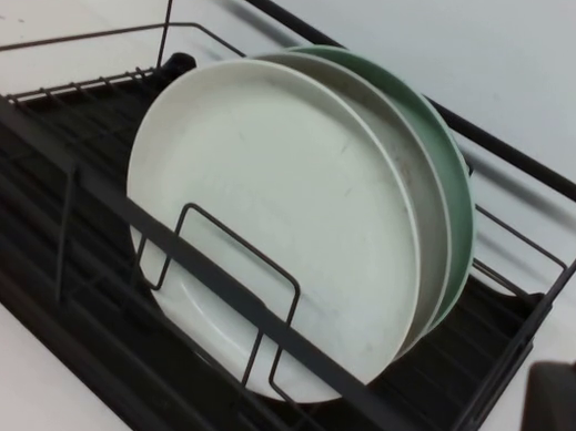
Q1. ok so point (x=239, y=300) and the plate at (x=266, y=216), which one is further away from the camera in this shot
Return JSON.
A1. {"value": "plate at (x=266, y=216)"}

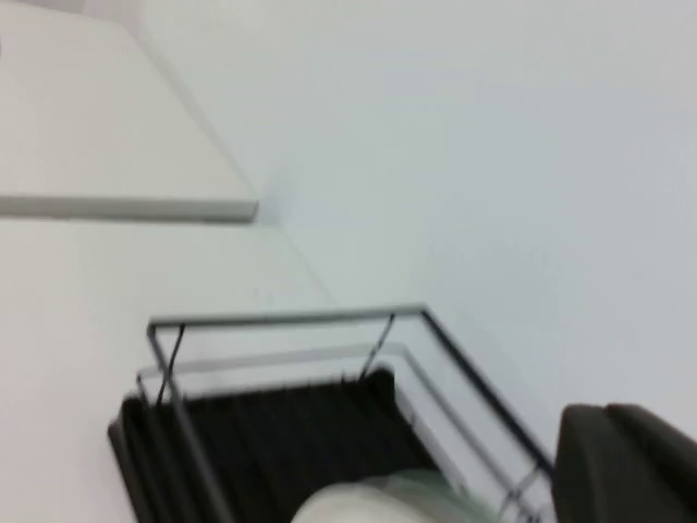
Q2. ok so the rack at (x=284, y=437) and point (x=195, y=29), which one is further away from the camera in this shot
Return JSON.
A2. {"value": "point (x=195, y=29)"}

